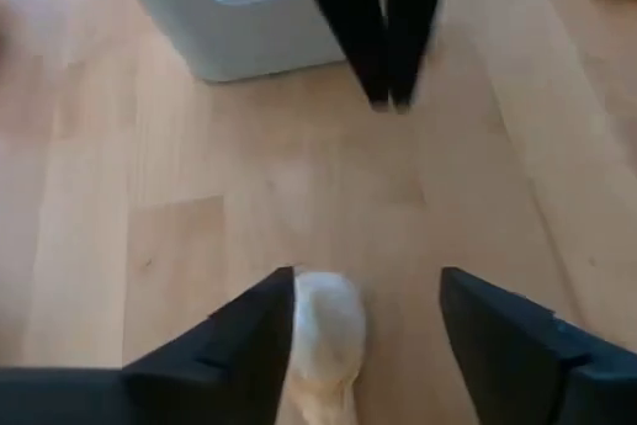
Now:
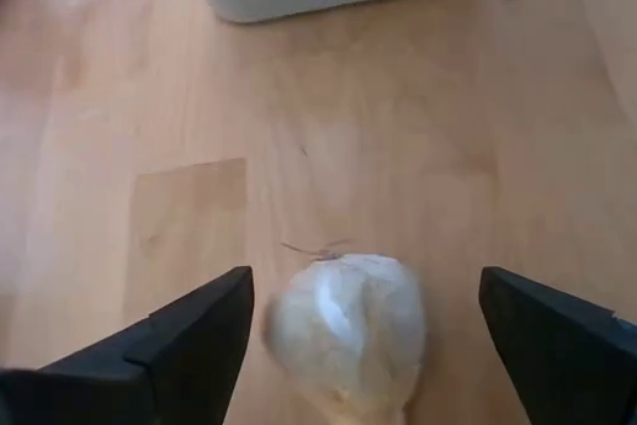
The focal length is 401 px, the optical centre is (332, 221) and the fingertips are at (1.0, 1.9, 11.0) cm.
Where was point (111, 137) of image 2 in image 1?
[107, 178]
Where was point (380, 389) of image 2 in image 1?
[331, 372]
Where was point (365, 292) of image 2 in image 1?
[318, 301]
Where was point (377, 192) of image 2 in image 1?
[330, 220]
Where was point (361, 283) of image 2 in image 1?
[317, 293]
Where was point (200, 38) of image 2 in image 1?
[182, 93]
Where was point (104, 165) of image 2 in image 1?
[101, 203]
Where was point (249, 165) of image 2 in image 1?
[227, 201]
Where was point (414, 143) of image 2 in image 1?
[359, 178]
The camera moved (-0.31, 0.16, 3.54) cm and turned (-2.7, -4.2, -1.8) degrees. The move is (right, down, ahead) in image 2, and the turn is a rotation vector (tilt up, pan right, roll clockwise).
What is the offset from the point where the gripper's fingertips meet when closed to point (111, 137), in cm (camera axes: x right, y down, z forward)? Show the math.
Match in image 1: (107, 178)
Lens distortion: small
Without the rotation = (107, 178) rotated by (2.7, 4.2, 1.8) degrees = (145, 154)
Parallax in x = 145 - 111 = 34 px
Pixels from centre = 145 - 332 = -187 px
Depth = (focal length × move right - pixels from centre × move ahead) / parallax = (401 × (-0.31) - (-187) × 3.54) / 34 = (-124.31 - (-661.98)) / 34 = 537.67 / 34 = 15.8 cm
Right of the camera = (x - centre x) × depth / focal length = (111 - 332) × 15.8 / 401 = -8.7 cm
Down from the camera = (y - centre y) × depth / focal length = (137 - 221) × 15.8 / 401 = -3.3 cm
Offset = (right, down, depth) - fingertips = (-8.7, -3.3, 15.8) - (1.0, 1.9, 11.0) = (-9.7, -5.2, 4.8) cm
Would the fingertips close on that exact spot? no
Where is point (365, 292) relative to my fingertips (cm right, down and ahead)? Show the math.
Match in image 1: (318, 301)
Lens distortion: small
Without the rotation = (318, 301) rotated by (2.7, 4.2, 1.8) degrees = (345, 281)
Parallax in x = 345 - 365 = -20 px
Pixels from centre = 345 - 332 = 13 px
Depth = (focal length × move right - pixels from centre × move ahead) / parallax = (401 × (-0.31) - 13 × 3.54) / (-20) = (-124.31 - 46.02) / (-20) = -170.33 / (-20) = 8.5 cm
Right of the camera = (x - centre x) × depth / focal length = (365 - 332) × 8.5 / 401 = 0.7 cm
Down from the camera = (y - centre y) × depth / focal length = (292 - 221) × 8.5 / 401 = 1.5 cm
Offset = (right, down, depth) - fingertips = (0.7, 1.5, 8.5) - (1.0, 1.9, 11.0) = (-0.3, -0.4, -2.5) cm
Would the fingertips close on that exact spot? maybe
